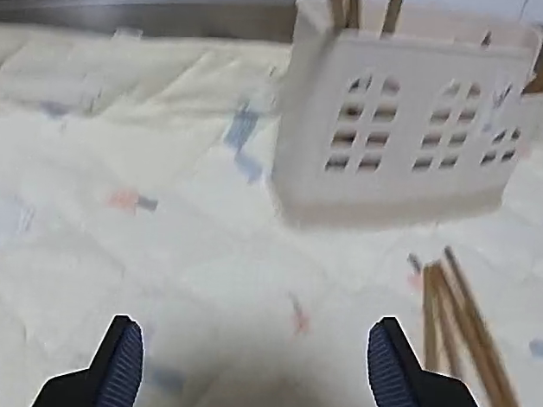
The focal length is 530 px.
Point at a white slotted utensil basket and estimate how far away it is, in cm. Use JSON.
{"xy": [415, 125], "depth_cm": 32.3}
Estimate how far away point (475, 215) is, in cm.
39.6
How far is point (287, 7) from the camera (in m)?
0.400
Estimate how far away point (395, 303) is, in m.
0.318
